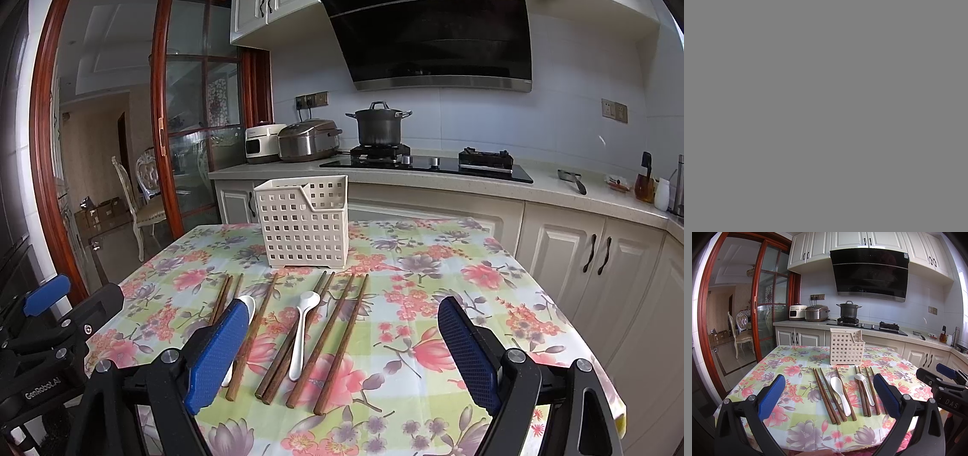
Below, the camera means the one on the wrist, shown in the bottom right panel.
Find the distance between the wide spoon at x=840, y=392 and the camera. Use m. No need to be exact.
Estimated at 0.28 m.
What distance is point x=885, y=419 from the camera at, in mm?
Estimated at 189 mm.
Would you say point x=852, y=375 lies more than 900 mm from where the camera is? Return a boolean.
false
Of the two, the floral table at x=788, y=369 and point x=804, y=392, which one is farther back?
The floral table at x=788, y=369 is the farther one.
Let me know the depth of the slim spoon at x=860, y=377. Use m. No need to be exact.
Estimated at 0.34 m.
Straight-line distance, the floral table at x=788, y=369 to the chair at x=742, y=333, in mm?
That's roughly 2888 mm.
